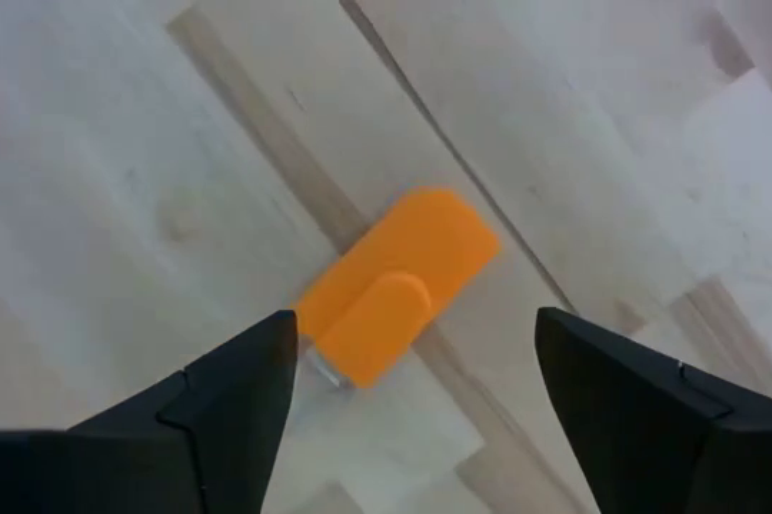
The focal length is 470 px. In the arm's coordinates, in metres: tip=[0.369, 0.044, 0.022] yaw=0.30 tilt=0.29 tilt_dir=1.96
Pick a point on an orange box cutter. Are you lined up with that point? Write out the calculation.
Orange box cutter: pixel (386, 290)
Where the gripper would land: (421, 313)
Error right in the picture ≈ -0.011 m
Error up in the picture ≈ 0.006 m
Picture right, in the arm's axes = (cos(yaw), sin(yaw)) = (cos(0.30), sin(0.30)) = (0.955, 0.296)
Picture up, in the arm's axes = (-sin(yaw), cos(yaw)) = (-0.296, 0.955)
Move = error right × picture right + error up × picture up = -0.011 × (0.955, 0.296) + 0.006 × (-0.296, 0.955) = (-0.012, 0.002) m
New position = tip + move = (0.369, 0.044) + (-0.012, 0.002) = (0.357, 0.046) m
Distance to move = √((-0.012)² + 0.002²) = 0.012 m
Lined up (within 0.02 m)? 0.012 < 0.02, so yes
